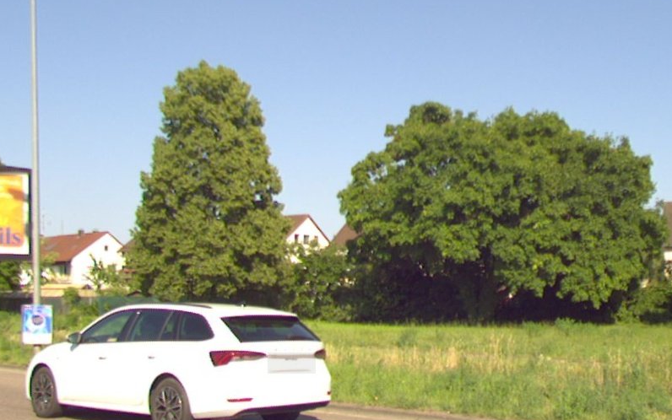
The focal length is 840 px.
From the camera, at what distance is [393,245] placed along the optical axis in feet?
124

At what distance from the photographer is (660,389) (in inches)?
427

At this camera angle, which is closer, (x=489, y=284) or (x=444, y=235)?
(x=444, y=235)

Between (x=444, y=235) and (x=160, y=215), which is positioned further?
(x=160, y=215)

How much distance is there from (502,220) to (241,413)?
31.0 m

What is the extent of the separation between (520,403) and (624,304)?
1442 inches

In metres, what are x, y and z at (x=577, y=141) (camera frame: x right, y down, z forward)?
(10.97, -3.03, 37.90)

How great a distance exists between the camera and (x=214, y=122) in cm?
4924

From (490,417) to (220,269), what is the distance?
37.6 metres

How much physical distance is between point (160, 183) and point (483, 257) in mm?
18764

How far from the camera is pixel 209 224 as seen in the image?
50.4 meters

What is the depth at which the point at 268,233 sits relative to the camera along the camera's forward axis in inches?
1940

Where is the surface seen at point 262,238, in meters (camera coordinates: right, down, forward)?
(-4.09, 1.60, 48.63)

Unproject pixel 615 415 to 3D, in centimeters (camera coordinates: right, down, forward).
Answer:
(320, 227, 926)

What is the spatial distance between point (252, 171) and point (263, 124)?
4.77 m

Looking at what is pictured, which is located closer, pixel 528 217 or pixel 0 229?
pixel 0 229

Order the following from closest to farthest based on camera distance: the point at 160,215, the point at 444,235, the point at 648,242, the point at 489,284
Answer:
1. the point at 444,235
2. the point at 648,242
3. the point at 489,284
4. the point at 160,215

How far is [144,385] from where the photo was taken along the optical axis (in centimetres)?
934

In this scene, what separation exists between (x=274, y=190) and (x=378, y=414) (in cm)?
4269

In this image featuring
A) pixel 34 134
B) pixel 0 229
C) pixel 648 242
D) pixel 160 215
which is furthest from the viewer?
pixel 160 215

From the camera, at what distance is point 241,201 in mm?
47018

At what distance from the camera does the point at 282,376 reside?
792 centimetres

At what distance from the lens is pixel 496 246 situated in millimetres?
35632
